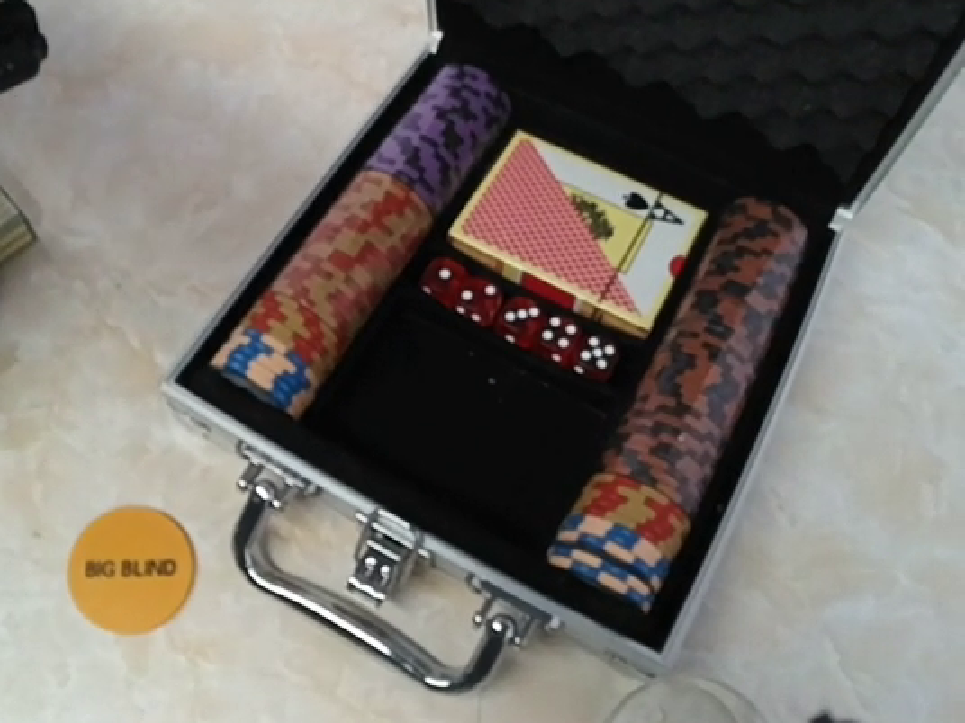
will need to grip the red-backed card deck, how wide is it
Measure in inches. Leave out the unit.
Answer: 3.5
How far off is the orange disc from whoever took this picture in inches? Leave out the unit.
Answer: 13.1
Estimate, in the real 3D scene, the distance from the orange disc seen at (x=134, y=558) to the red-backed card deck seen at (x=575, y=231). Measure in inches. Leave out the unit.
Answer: 8.5
